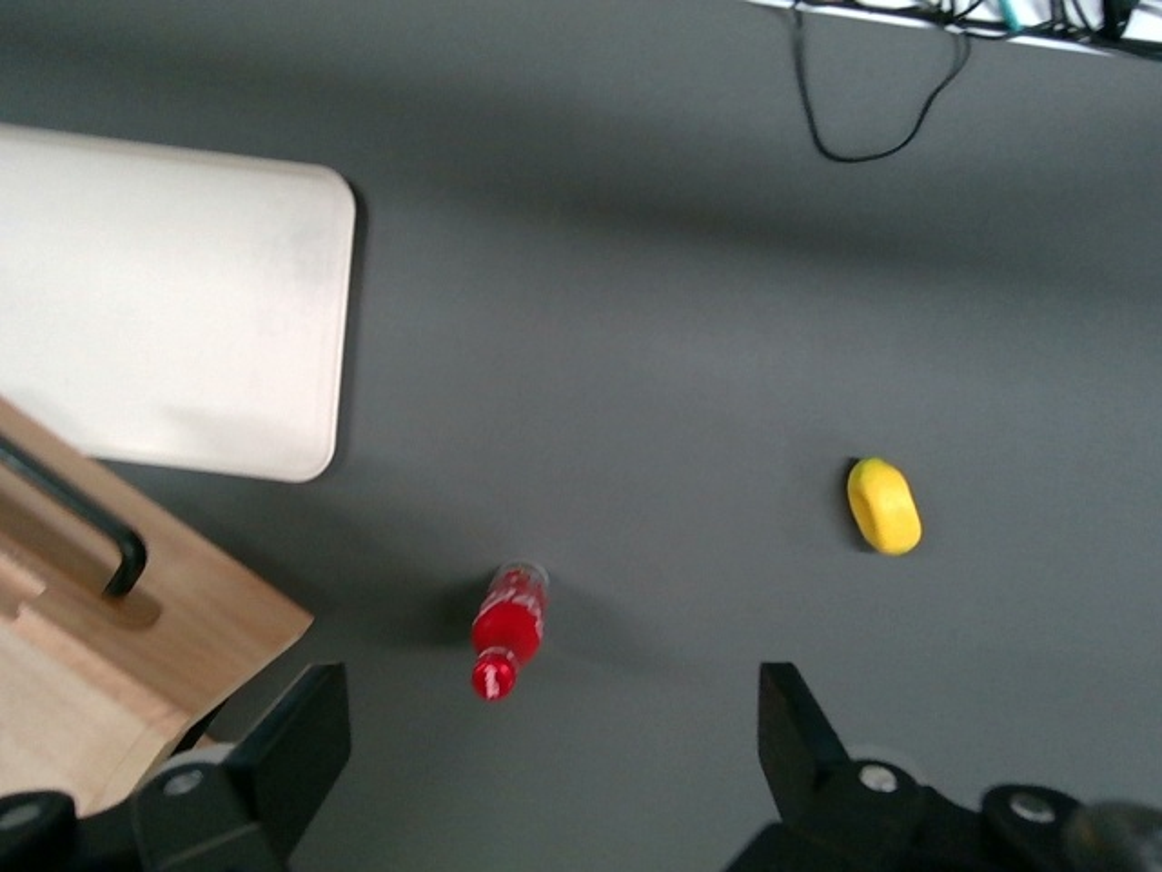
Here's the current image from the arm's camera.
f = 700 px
In a photo editor, should I drag the handle right or left to bring it horizontally closer to the red bottle seen at <511, 622>?
Right.
If I drag the handle straight toward the yellow fruit seen at <881, 500>, which way does it move in the image, right or left?
Right.
Of two statements, 'the white tray seen at <175, 280> is left of the centre' and 'the white tray seen at <175, 280> is right of the centre', which is true, the second or the first?
The first.
If this photo were rotated a quarter turn clockwise, would the red bottle seen at <511, 622> end up below or above the yellow fruit seen at <881, 500>?
Above.
